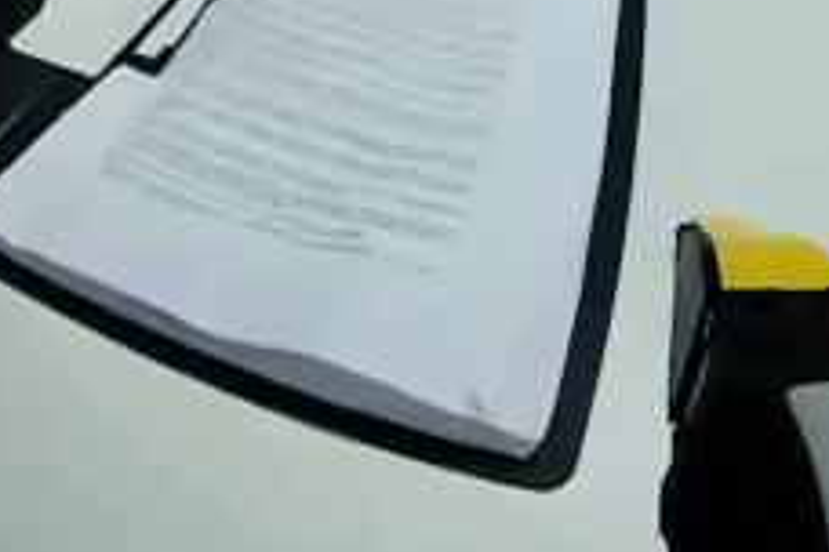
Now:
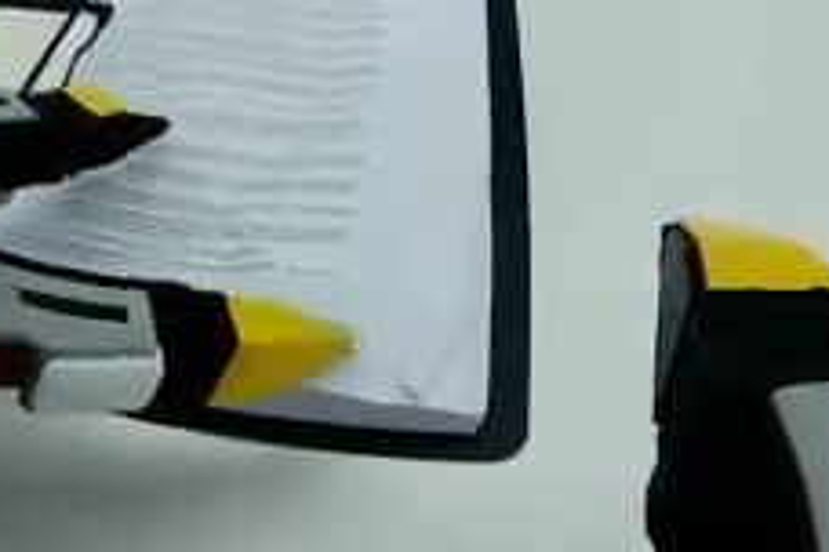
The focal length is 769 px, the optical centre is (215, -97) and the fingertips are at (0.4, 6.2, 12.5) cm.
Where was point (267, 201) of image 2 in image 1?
[376, 186]
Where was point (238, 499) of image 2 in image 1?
[286, 478]
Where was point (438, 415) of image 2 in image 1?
[496, 434]
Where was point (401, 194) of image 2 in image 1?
[509, 205]
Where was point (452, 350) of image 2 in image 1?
[527, 371]
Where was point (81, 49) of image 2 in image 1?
out of view
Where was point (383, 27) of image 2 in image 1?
[514, 33]
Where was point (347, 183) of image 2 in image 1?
[458, 184]
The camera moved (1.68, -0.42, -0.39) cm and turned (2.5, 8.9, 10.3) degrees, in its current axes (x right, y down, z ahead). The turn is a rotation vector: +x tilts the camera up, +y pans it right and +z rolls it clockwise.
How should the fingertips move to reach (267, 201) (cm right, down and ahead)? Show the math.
Same point in image 1: (376, 186)
Lens distortion: too large to triangulate
Depth ≈ 27.4 cm
Right of the camera ≈ 1.9 cm
Down from the camera ≈ 11.2 cm
Offset = (right, down, depth) - fingertips = (1.9, 11.2, 27.4) - (0.4, 6.2, 12.5) = (1.5, 5.0, 14.9) cm
Is that point where the fingertips would close? no
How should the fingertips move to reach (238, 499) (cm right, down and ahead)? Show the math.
Same point in image 1: (286, 478)
Lens distortion: too large to triangulate
Depth ≈ 18.0 cm
Right of the camera ≈ 0.7 cm
Down from the camera ≈ 17.9 cm
Offset = (right, down, depth) - fingertips = (0.7, 17.9, 18.0) - (0.4, 6.2, 12.5) = (0.3, 11.7, 5.5) cm
Is that point where the fingertips would close? no
